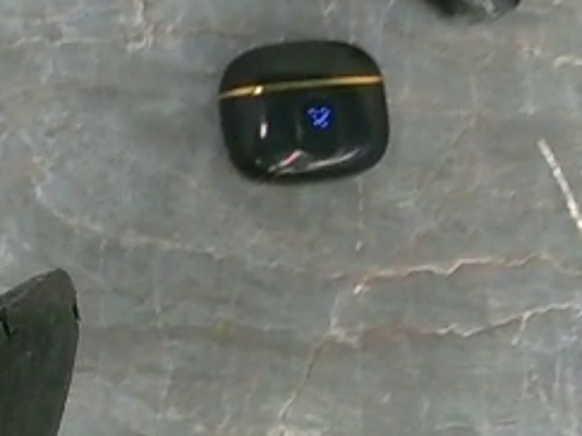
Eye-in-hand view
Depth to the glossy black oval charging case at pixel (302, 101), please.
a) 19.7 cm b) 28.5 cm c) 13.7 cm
b) 28.5 cm
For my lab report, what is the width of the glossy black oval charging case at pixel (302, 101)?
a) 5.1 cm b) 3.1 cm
a) 5.1 cm
